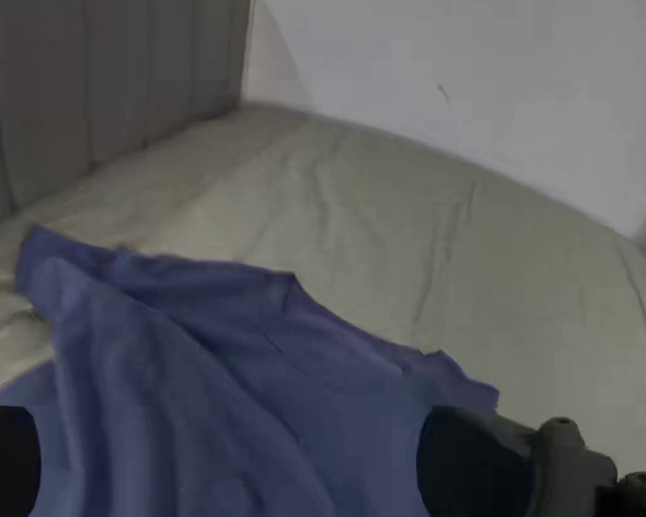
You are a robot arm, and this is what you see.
### Does the camera see the surface at (x=333, y=267) from a shorter distance than the surface at (x=256, y=158)? Reply YES or NO.
YES

### Is it the surface at (x=268, y=95) or the surface at (x=520, y=338) that's closer to the camera?
the surface at (x=520, y=338)

### Which one is more distant from the lens: the surface at (x=104, y=64) or the surface at (x=94, y=311)?
The surface at (x=104, y=64), by depth.

### how far away is the surface at (x=419, y=380) from the camera in this shot
Approximately 13.5 inches.

### Judging from the image, how far is the surface at (x=520, y=338) from the surface at (x=268, y=95)?
approx 38.0 inches

### how far between the surface at (x=256, y=158) and the surface at (x=94, y=311)
approx 18.3 inches

